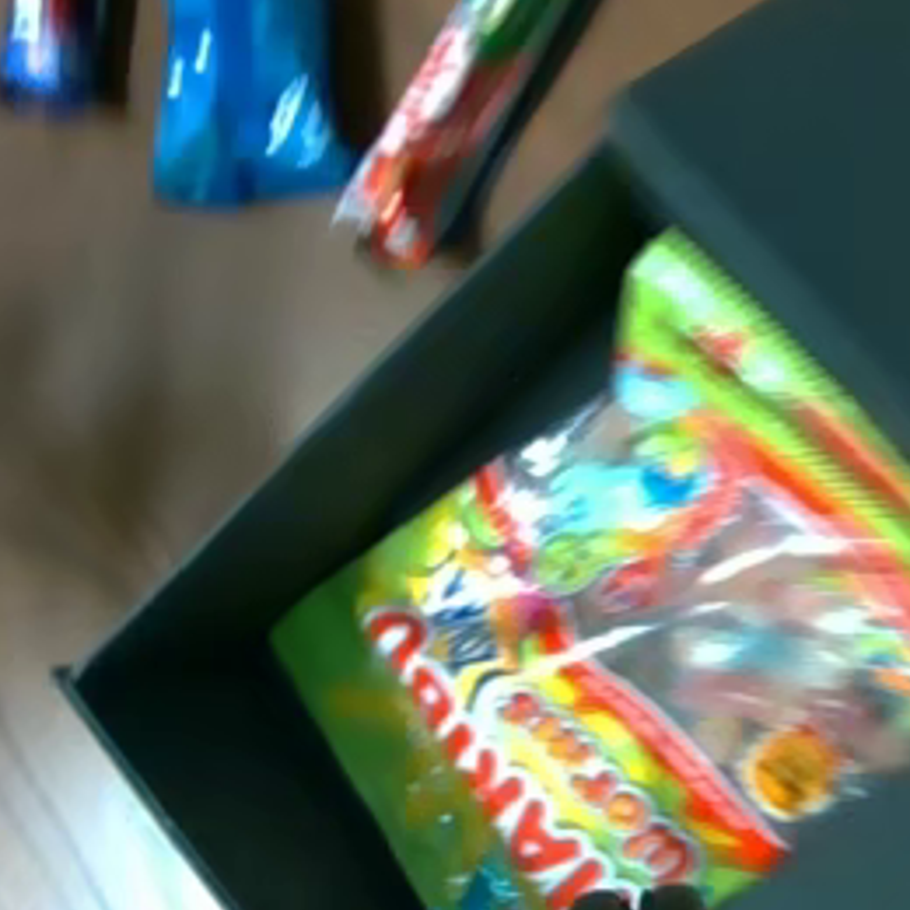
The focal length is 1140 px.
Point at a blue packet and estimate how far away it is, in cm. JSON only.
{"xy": [246, 124], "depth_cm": 31.6}
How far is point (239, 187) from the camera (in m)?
0.33
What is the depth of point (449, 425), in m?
0.30
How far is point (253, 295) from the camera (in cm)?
34.6
